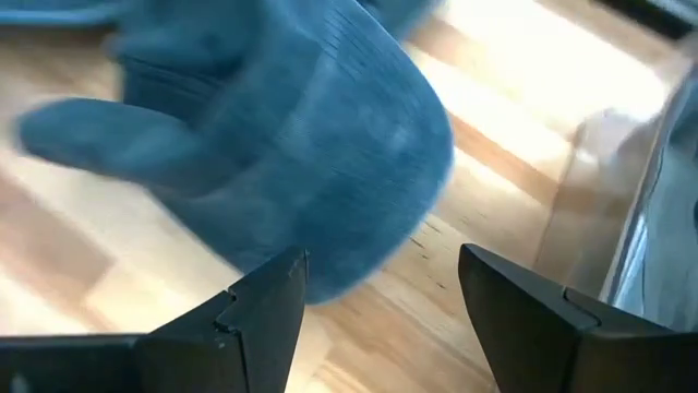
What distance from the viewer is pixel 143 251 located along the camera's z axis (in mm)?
218

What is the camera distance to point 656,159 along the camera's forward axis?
0.501 feet

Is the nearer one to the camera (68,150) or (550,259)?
(68,150)

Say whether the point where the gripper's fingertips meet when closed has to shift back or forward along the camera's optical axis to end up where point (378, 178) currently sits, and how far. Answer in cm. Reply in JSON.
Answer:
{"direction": "forward", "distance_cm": 5.3}

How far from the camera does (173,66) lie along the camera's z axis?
0.187 m

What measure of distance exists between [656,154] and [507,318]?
0.130 meters

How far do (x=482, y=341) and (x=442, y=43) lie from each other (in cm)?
20.5

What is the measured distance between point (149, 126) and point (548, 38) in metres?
0.249

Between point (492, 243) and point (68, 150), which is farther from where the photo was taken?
point (492, 243)

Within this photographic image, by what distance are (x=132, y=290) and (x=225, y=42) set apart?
0.156 meters

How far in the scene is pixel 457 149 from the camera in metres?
0.225

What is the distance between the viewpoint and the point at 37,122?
17.3 cm

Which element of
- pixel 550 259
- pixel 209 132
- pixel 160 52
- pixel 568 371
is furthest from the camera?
pixel 550 259

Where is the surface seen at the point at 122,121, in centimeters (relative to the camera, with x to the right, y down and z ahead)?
(-11.4, -3.7, 17.1)

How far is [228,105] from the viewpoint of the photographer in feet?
0.500

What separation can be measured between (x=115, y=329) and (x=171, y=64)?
0.158 m

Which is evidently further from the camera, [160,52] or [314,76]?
[160,52]

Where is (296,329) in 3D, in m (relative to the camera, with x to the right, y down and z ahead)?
(-0.016, 0.034, 0.092)

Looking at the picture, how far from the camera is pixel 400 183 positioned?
16.2 centimetres

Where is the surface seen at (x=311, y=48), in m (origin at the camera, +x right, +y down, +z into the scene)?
(-0.020, -0.067, 0.158)

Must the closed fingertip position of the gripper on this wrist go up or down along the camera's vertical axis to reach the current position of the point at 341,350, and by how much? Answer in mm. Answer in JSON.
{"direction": "down", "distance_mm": 70}

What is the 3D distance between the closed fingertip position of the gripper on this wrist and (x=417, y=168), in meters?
0.065

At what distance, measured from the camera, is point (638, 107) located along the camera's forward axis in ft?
0.740

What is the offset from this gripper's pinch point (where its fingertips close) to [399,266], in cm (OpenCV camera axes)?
(1.5, 2.2, 10.3)

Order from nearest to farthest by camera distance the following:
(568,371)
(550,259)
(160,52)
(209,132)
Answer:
1. (568,371)
2. (209,132)
3. (160,52)
4. (550,259)

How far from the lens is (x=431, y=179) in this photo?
0.163 meters

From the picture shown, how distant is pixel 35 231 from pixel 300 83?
0.666 ft
